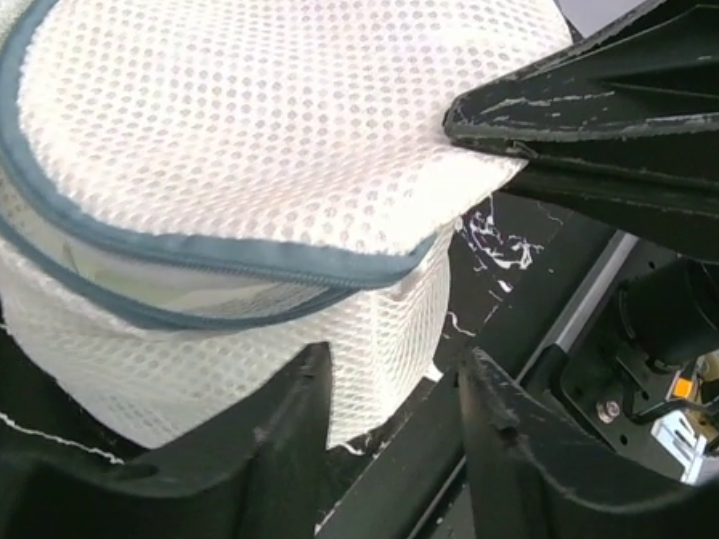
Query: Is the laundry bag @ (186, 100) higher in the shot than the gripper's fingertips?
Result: yes
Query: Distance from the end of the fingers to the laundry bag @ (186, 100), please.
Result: 8.6 cm
